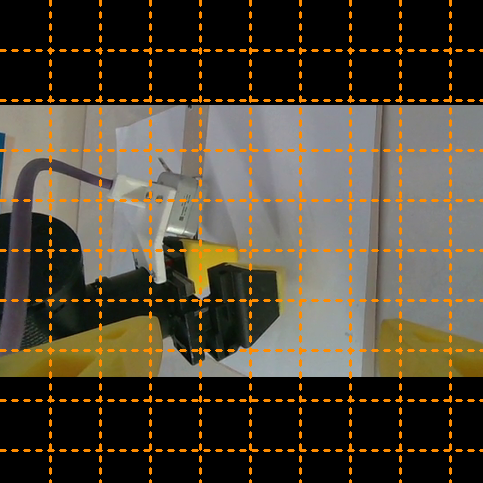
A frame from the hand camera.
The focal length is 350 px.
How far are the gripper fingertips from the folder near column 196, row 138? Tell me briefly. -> The folder near column 196, row 138 is located 36.7cm from the end effector's fingertips.
